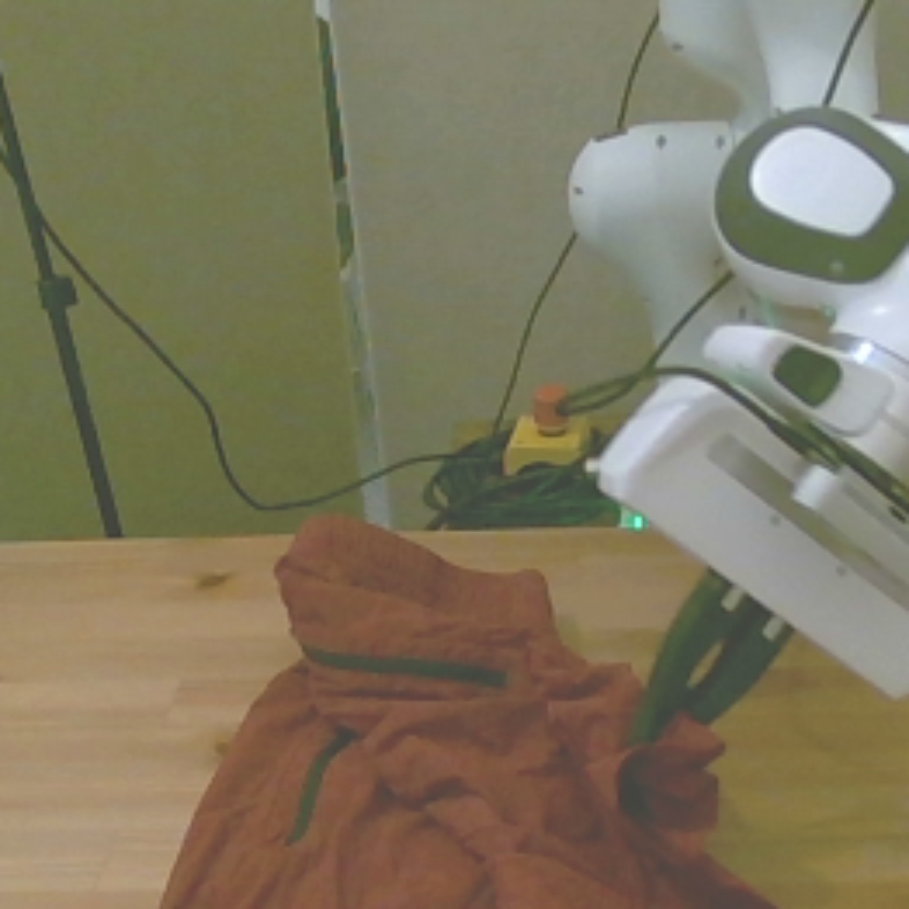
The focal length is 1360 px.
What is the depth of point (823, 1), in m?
0.754
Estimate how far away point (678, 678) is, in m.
0.654
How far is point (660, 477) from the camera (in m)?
0.618
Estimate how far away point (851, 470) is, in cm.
63.0
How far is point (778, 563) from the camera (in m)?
0.644
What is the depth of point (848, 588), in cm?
65.7
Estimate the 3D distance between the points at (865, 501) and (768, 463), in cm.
4.8
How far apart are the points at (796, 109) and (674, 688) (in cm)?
28.5
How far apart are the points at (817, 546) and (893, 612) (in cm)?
5.6
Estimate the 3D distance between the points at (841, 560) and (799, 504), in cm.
3.5
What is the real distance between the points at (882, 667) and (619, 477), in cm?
16.9
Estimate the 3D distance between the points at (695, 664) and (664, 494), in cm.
8.7
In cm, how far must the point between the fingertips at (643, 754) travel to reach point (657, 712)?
2.6
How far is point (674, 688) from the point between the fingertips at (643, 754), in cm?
4.0
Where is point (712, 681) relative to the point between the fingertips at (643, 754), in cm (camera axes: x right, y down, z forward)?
3.2, -3.6, -1.3
